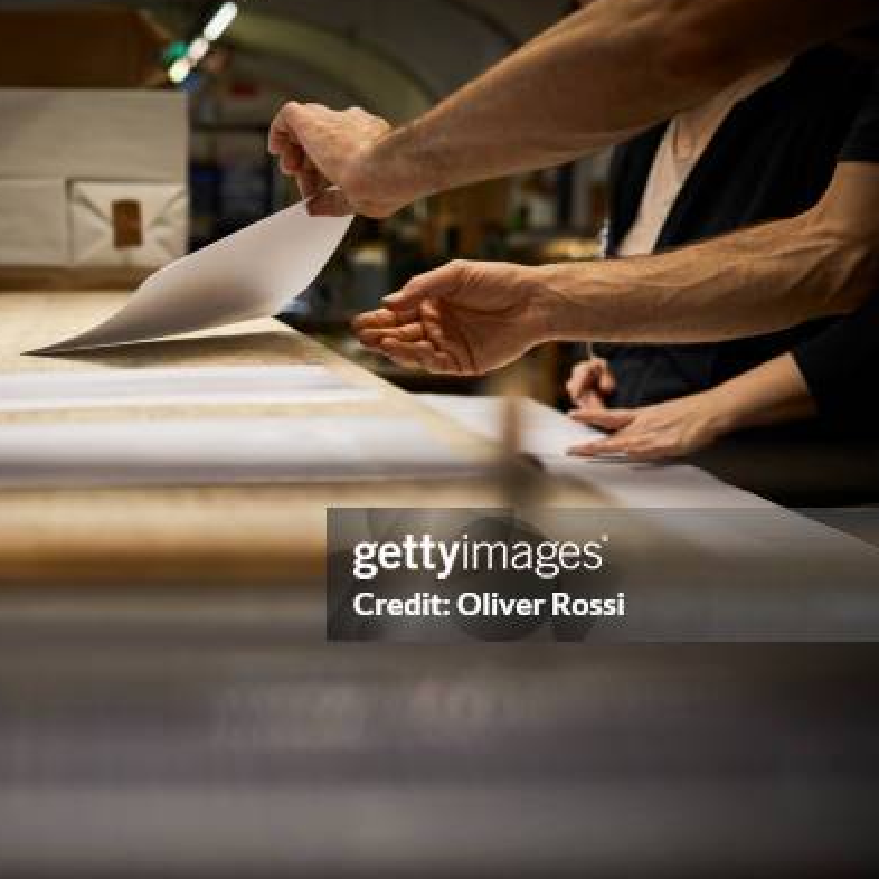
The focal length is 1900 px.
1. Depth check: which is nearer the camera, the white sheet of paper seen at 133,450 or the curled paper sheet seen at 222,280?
white sheet of paper
